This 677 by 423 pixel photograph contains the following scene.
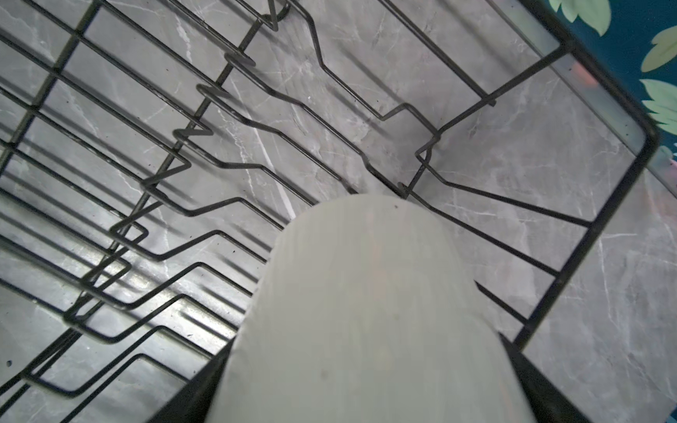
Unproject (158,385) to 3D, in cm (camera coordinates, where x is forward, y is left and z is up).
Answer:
(23.5, 14.2, -13.0)

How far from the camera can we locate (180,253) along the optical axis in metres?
0.218

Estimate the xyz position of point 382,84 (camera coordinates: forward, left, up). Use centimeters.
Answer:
(20.2, -3.6, 9.5)

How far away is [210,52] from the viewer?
19.4 cm

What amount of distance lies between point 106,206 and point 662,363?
54.8cm

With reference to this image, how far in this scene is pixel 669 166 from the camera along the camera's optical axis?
0.232m

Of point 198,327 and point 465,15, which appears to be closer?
point 465,15

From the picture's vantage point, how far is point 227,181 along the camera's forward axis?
0.210 meters

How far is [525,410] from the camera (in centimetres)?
6.1

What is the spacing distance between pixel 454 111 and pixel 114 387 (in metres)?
0.343

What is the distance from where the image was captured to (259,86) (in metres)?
0.199

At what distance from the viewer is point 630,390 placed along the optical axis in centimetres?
26.0

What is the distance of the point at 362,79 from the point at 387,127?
0.040m

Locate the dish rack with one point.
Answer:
(606, 214)

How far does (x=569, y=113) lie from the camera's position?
21.1 cm

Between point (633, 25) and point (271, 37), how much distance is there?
27.7 centimetres

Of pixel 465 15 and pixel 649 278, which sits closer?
pixel 465 15
